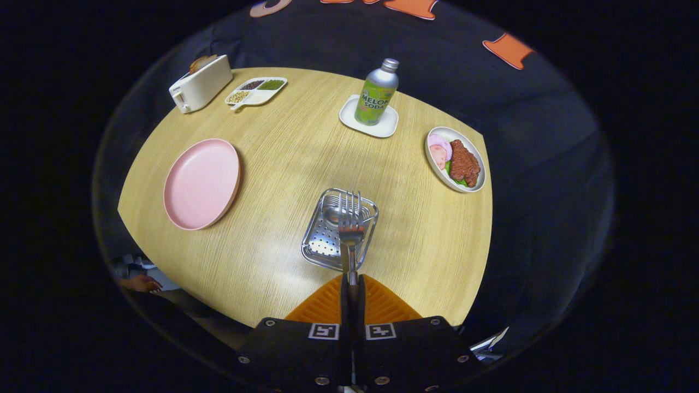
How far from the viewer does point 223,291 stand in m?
0.229

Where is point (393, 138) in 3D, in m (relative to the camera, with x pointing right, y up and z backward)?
(0.091, 0.171, -0.375)

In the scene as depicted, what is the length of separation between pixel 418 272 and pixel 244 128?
507 millimetres

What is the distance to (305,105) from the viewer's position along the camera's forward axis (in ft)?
1.210

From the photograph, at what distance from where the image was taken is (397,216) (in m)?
0.320

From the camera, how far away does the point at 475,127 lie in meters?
0.527

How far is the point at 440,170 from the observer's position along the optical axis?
13.17 inches

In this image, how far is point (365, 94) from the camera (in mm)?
280

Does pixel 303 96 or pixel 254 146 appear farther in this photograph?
pixel 303 96

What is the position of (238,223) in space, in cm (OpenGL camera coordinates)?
(-20.3, -4.0, -26.9)

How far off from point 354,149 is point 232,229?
29.5 centimetres

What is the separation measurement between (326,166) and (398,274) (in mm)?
262

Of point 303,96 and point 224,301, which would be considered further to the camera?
point 303,96

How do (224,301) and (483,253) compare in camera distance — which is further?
(483,253)

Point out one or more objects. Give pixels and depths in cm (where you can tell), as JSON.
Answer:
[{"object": "soda bottle", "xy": [376, 93], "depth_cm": 26.3}, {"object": "metal fork", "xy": [350, 221]}, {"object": "round wooden table", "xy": [283, 158], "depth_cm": 31.9}, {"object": "white toaster", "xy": [200, 84]}, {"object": "pink plate", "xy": [201, 183], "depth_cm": 26.3}, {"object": "metal cutlery holder", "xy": [323, 245], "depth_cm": 26.6}]

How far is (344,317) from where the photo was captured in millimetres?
75

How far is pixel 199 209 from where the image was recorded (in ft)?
0.819

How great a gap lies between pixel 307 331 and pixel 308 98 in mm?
505
